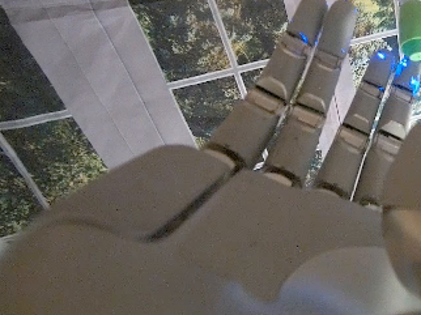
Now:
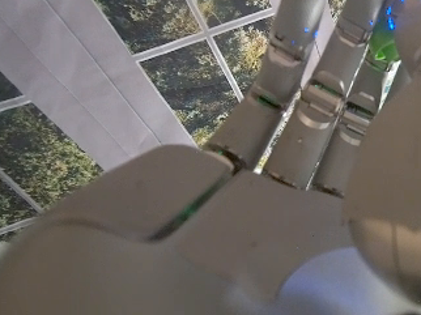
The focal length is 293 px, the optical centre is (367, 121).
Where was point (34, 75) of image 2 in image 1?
[80, 92]
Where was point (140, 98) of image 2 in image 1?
[166, 122]
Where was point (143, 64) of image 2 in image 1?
[175, 92]
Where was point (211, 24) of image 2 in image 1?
[240, 62]
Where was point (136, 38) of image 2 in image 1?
[173, 68]
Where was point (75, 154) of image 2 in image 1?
[98, 169]
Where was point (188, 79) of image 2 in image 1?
[213, 109]
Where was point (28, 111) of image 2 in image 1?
[67, 124]
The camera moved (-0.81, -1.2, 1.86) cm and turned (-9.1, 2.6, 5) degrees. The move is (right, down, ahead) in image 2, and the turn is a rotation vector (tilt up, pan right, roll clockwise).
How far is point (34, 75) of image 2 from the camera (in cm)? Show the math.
In image 1: (80, 92)
Lens distortion: small
Corrected for the turn = (80, 92) rotated by (9.1, -2.6, -5) degrees = (42, 69)
Shift in x = 42 - 34 = 8 px, too small to triangulate
Estimated depth ≈ 43.1 cm
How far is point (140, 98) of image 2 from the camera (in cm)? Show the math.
In image 1: (166, 122)
Lens distortion: small
Corrected for the turn = (166, 122) rotated by (9.1, -2.6, -5) degrees = (143, 93)
Shift in y = 93 - 98 = -5 px, too small to triangulate
Estimated depth ≈ 49.9 cm
